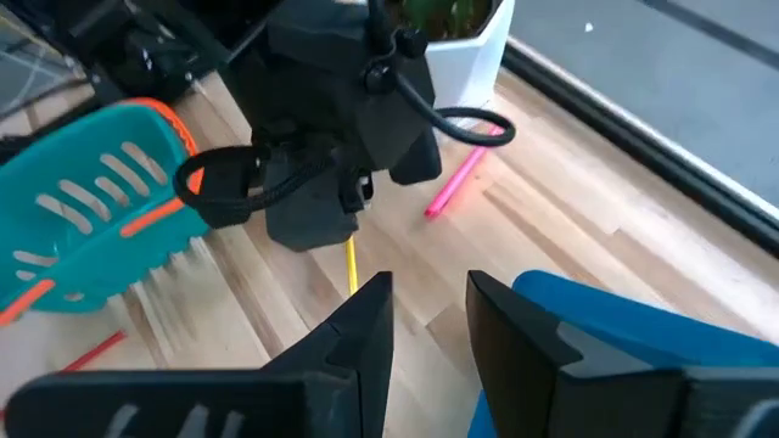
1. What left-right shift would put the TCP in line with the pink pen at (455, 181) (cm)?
Should be 5.0 cm to the right.
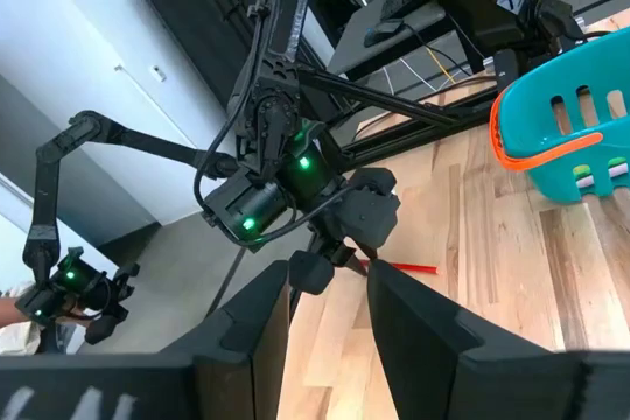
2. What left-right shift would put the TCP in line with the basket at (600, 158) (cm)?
Should be 26.8 cm to the right.
